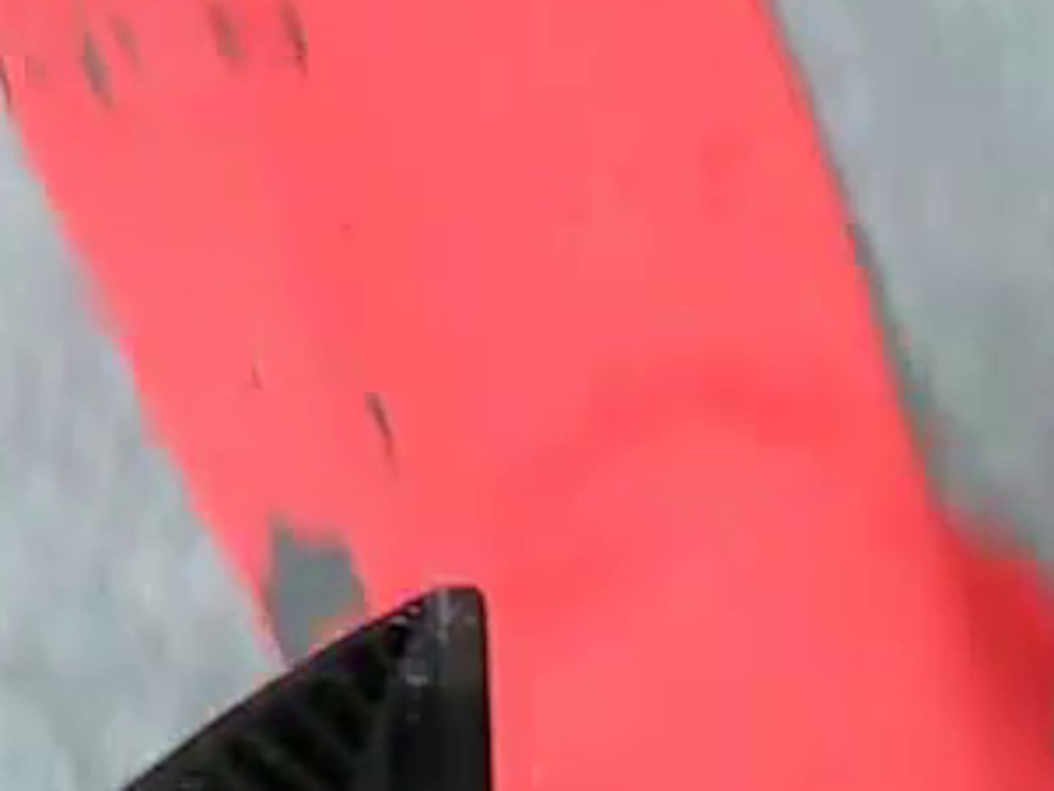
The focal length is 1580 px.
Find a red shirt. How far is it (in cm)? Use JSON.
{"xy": [414, 183], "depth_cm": 29.1}
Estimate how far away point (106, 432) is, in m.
0.286
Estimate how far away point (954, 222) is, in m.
0.295
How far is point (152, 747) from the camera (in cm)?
28.0
